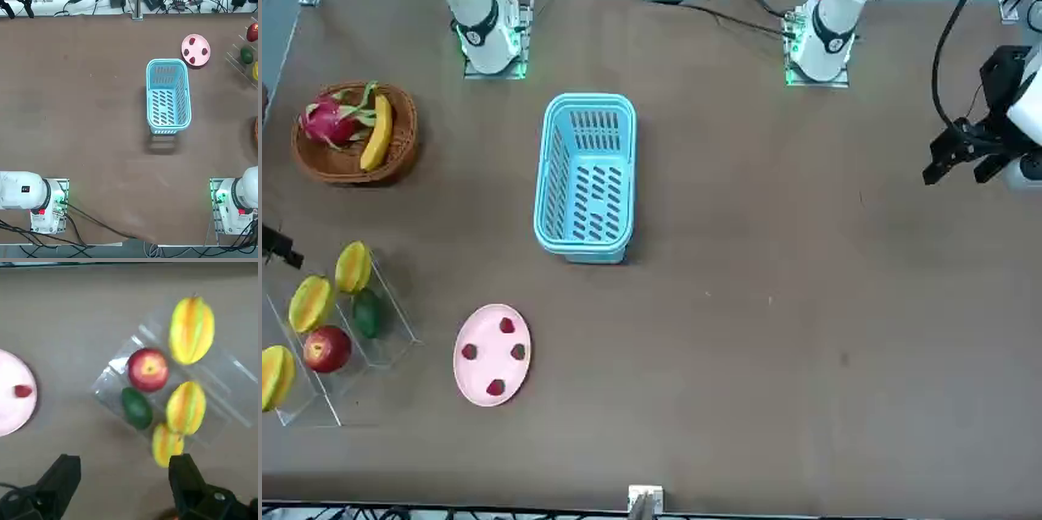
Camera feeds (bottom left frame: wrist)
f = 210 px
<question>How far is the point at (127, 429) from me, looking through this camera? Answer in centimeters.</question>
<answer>52.4 centimeters.</answer>
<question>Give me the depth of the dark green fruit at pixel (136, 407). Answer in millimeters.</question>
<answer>436 millimeters.</answer>
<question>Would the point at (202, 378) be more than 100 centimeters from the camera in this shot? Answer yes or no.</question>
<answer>No.</answer>
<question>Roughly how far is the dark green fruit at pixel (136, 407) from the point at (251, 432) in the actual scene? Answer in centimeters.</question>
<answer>34.8 centimeters.</answer>
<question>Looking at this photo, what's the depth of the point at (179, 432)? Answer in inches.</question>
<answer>15.5 inches.</answer>
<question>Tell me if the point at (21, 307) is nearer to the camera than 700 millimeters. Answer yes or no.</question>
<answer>Yes.</answer>
